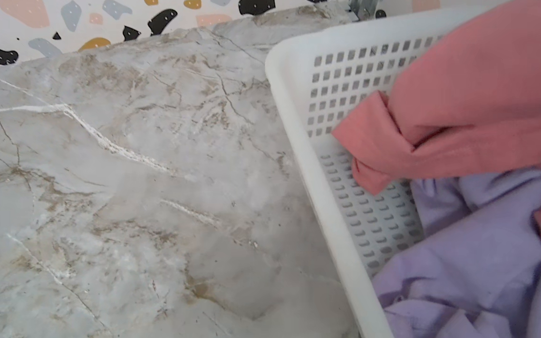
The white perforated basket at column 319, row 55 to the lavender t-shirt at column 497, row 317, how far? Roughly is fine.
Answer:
It comes to 9 inches.
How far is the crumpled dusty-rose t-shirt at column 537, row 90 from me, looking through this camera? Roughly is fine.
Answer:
It's roughly 8 inches from the lens.
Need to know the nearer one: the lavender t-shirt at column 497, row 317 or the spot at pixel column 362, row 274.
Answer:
The spot at pixel column 362, row 274 is closer to the camera.
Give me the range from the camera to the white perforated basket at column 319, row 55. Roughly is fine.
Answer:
About 12 inches.
